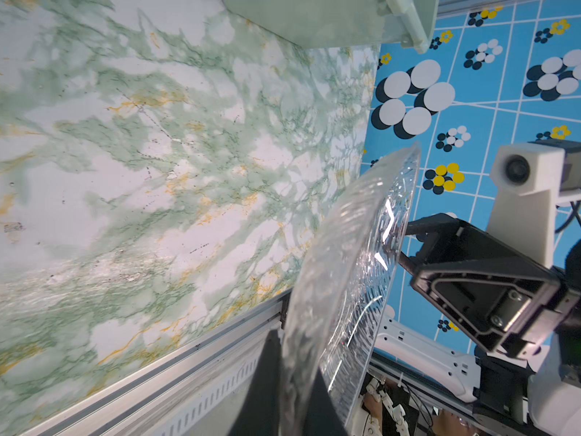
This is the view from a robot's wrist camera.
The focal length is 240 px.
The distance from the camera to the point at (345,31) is 0.300 m.
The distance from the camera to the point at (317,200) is 0.562 m.
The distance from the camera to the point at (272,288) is 0.475 m.
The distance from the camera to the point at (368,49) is 0.648 m.
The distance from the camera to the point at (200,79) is 0.260 m.
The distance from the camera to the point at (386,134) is 0.784 m.
